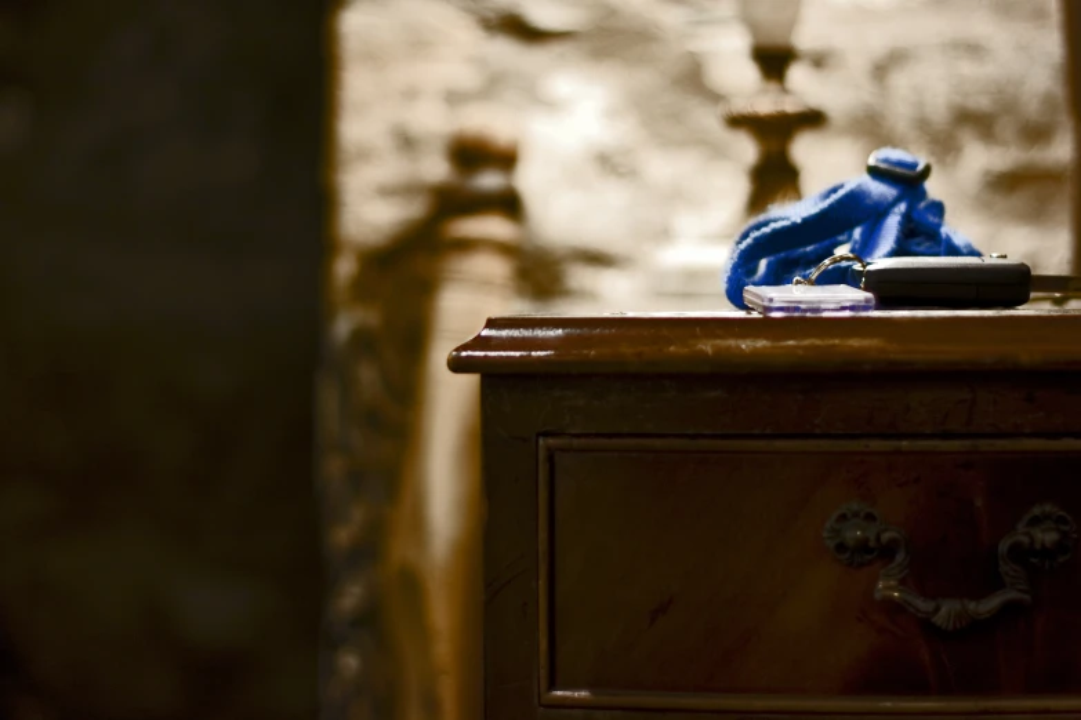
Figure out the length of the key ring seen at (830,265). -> 1.3in
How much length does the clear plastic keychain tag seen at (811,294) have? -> 2.0in
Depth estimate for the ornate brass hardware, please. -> 18.5in
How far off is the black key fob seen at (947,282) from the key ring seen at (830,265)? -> 2.9in
